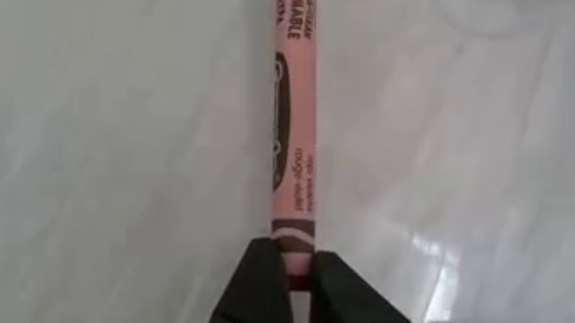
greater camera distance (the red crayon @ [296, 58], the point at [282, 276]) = the red crayon @ [296, 58]
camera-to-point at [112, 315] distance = 12.5 centimeters
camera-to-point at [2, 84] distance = 13.6 centimeters
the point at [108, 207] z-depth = 13.1 centimeters
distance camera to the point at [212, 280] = 12.9 centimeters
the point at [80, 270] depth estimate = 12.6 centimeters
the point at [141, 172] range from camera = 13.4 centimeters
